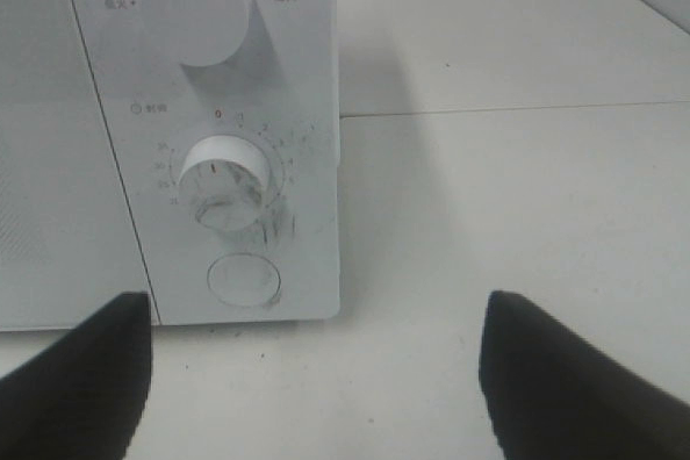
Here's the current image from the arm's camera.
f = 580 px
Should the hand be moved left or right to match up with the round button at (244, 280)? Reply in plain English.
I'd say left.
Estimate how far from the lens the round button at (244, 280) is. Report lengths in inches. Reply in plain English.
The camera is 11.2 inches from the round button at (244, 280).
